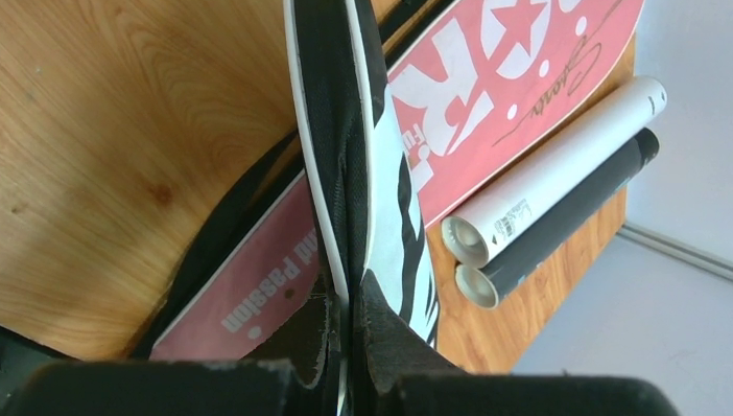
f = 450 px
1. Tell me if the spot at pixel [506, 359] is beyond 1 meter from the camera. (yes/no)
No.
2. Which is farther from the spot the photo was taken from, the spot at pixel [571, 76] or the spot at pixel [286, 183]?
The spot at pixel [571, 76].
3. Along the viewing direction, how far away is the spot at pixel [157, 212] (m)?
0.284 meters.
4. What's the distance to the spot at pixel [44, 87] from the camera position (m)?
0.220 meters.
